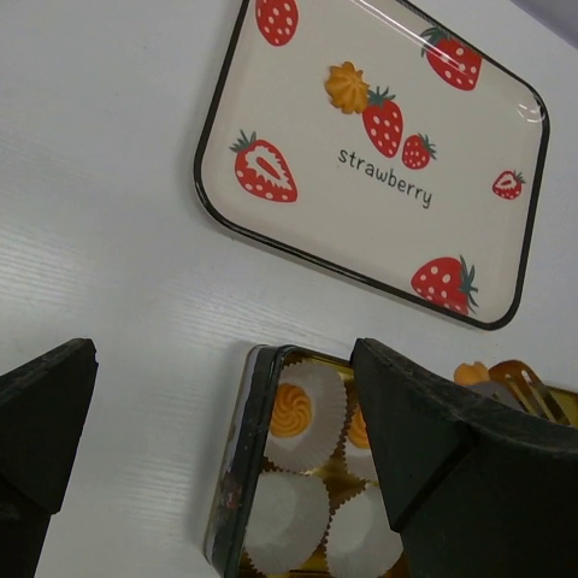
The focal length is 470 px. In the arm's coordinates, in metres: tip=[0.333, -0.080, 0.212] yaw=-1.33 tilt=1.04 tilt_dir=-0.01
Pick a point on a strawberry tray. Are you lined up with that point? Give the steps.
Strawberry tray: pixel (335, 205)
Going straight down, the gripper lands at: (124, 346)
Error right in the image ≈ 0.173 m
Error up in the image ≈ 0.118 m
Image right, in the arm's axes = (cos(yaw), sin(yaw)) = (cos(-1.33), sin(-1.33)) = (0.238, -0.971)
Image up, in the arm's axes = (-sin(yaw), cos(yaw)) = (0.971, 0.238)
Move = error right × image right + error up × image up = 0.173 × (0.238, -0.971) + 0.118 × (0.971, 0.238) = (0.156, -0.140) m
Target = tip + move = (0.333, -0.080) + (0.156, -0.140) = (0.489, -0.220) m
Length of the move = √(0.156² + (-0.140)²) = 0.210 m
Lined up (within 0.02 m)? 0.210 ≥ 0.02, so no
